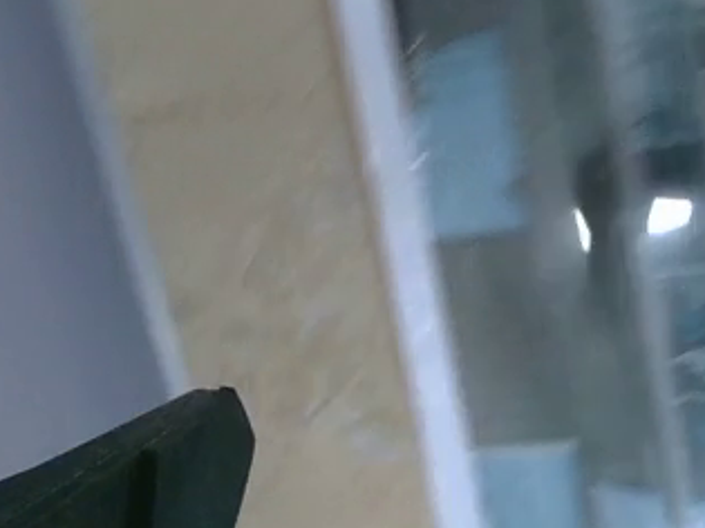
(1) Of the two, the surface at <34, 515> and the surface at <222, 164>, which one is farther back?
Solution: The surface at <222, 164>.
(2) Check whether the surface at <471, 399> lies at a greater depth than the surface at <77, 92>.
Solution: No.
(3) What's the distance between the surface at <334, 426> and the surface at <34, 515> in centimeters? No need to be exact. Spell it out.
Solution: Twenty-two centimetres.
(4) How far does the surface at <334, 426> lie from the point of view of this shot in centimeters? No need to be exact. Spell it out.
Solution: Thirty-two centimetres.
